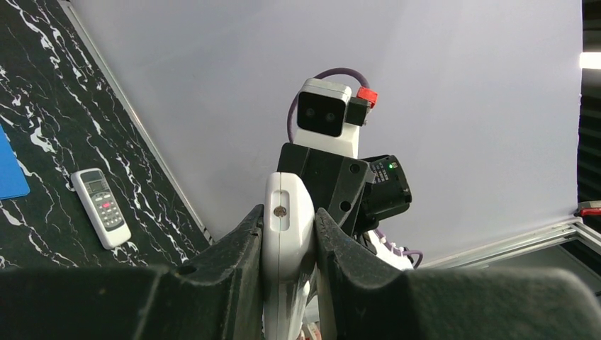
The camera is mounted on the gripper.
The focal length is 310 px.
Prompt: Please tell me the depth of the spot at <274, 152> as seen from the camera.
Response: Approximately 30.4 inches

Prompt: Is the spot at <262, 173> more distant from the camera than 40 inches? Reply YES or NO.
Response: NO

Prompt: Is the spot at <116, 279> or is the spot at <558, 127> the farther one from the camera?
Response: The spot at <558, 127>

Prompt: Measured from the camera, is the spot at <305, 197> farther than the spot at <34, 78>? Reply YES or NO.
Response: NO

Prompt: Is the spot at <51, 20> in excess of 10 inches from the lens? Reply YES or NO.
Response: YES

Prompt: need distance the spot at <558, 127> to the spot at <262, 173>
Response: Approximately 28.3 inches

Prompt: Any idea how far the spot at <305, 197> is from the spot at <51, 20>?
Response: Approximately 27.2 inches

